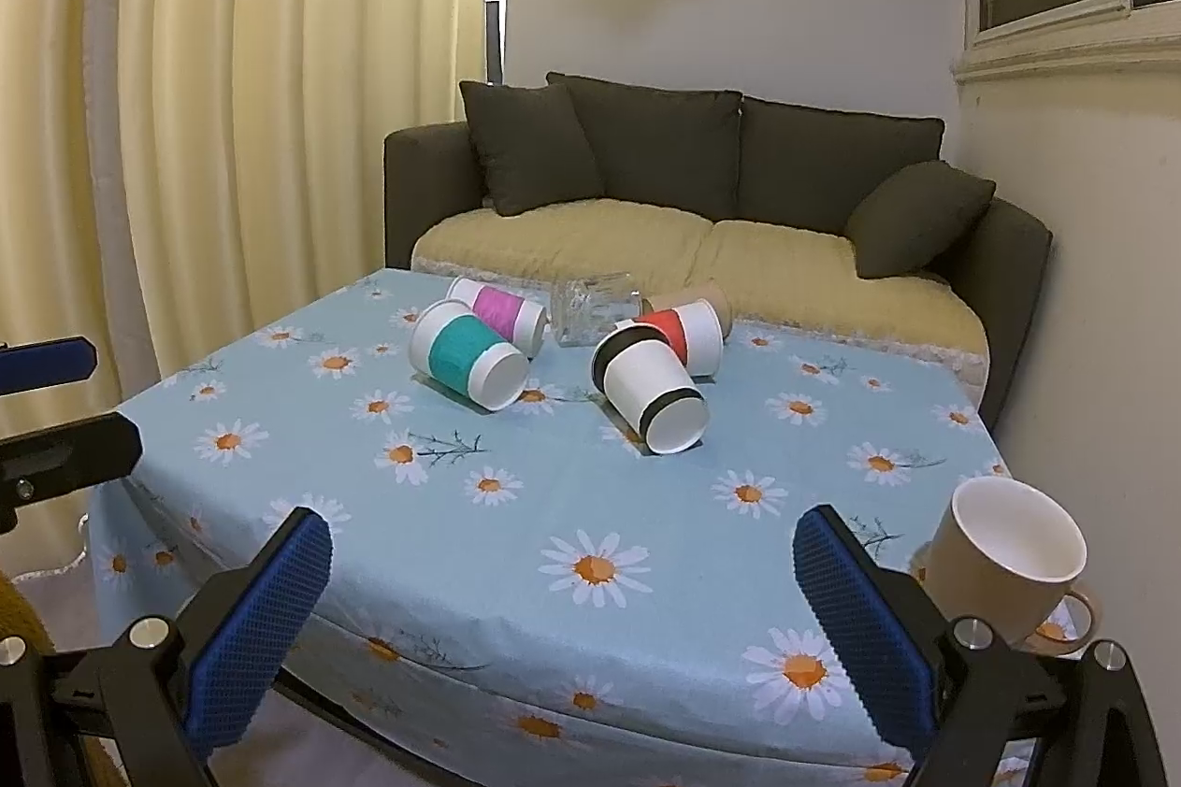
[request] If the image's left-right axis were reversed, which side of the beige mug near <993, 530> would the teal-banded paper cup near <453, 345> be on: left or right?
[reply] right
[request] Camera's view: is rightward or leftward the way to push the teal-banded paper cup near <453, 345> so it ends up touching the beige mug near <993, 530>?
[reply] rightward
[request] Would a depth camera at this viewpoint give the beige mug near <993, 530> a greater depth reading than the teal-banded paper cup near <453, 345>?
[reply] no
